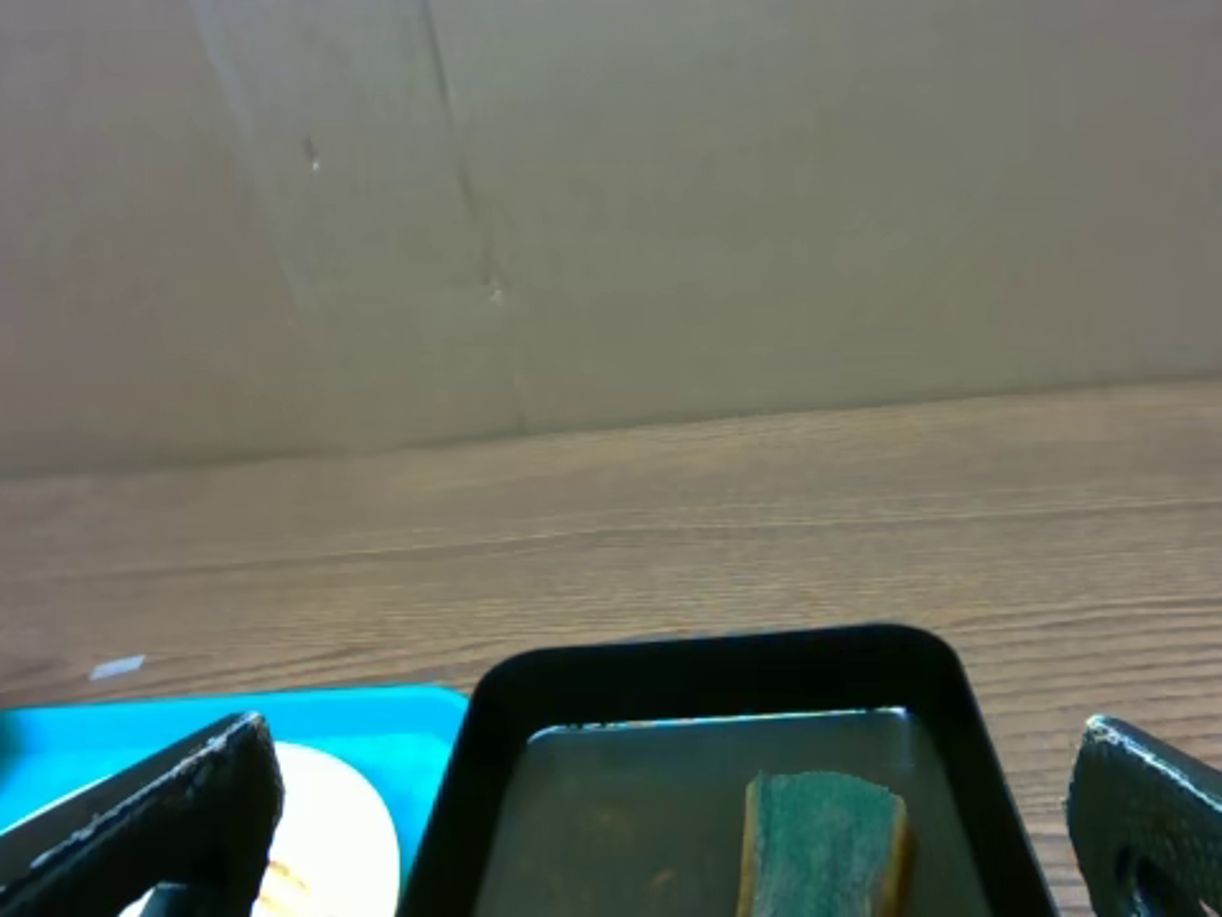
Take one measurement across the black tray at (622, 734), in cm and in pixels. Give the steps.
Real span ~ 18.8 cm
Edge pixels: (449, 771), (999, 771)
Span in the image = 999 - 449 = 550 px
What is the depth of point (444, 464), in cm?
62.1
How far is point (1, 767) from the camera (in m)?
0.37
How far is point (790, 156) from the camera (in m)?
0.54
